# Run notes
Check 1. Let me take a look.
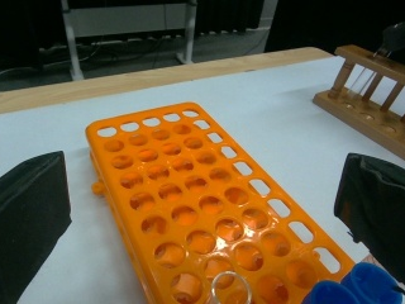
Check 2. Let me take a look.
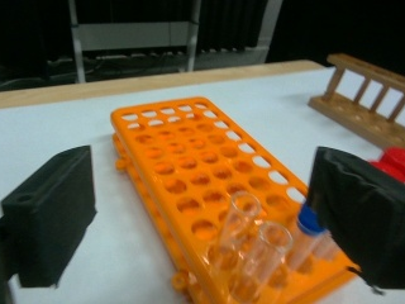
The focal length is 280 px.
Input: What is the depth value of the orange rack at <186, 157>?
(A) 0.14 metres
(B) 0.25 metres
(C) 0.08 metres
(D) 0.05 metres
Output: (B) 0.25 metres
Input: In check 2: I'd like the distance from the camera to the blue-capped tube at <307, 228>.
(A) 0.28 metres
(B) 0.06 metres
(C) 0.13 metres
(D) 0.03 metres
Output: (C) 0.13 metres
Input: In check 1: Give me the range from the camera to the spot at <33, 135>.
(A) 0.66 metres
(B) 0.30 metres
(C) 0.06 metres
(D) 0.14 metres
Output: (B) 0.30 metres
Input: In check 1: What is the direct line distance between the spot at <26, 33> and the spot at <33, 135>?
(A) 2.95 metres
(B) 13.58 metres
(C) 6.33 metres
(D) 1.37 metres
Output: (D) 1.37 metres
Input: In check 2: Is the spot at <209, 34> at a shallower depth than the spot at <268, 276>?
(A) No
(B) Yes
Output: (A) No
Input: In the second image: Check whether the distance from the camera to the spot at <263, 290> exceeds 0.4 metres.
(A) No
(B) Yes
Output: (A) No
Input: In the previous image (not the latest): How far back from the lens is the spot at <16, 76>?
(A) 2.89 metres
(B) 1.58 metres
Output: (B) 1.58 metres
